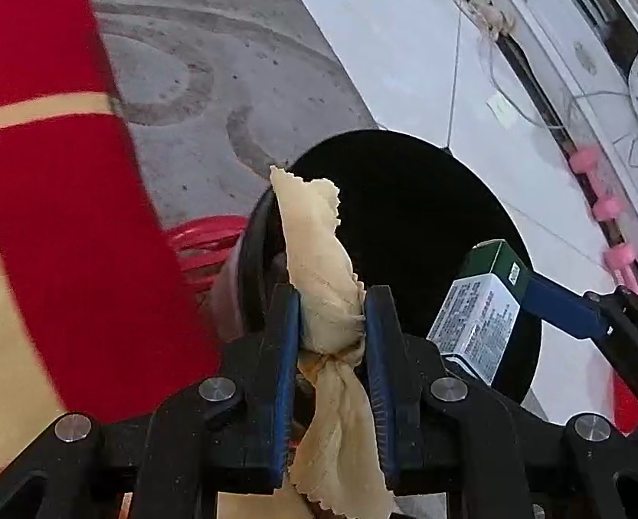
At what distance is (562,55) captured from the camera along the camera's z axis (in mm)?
1242

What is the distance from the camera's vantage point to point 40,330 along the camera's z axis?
15.3 cm

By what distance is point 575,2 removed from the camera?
1.14 metres

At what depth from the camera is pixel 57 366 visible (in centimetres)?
15.2

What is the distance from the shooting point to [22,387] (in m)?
0.14

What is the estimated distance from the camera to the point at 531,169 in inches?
46.87

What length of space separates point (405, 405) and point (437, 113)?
3.591 feet

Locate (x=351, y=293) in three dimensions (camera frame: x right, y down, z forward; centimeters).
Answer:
(0.8, 0.9, 12.2)

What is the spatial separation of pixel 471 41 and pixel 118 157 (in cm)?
135.7

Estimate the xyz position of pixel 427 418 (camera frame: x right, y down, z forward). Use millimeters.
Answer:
(18, 28, 77)

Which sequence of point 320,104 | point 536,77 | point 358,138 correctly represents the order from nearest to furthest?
point 358,138, point 320,104, point 536,77

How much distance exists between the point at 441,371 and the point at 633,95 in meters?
1.39

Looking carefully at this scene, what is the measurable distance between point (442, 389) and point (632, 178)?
57.90 inches

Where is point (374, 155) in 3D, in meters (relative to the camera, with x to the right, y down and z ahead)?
(0.035, -0.065, 0.292)

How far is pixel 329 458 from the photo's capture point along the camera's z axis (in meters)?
0.12

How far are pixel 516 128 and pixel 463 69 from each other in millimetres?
227

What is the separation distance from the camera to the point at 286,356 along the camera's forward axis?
0.307 feet

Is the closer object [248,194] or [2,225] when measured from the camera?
[2,225]

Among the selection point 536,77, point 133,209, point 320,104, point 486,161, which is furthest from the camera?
point 536,77

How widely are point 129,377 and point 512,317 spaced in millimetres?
150

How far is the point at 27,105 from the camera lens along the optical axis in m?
0.17

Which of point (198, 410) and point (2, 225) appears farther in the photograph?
point (2, 225)

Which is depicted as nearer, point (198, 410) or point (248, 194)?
point (198, 410)
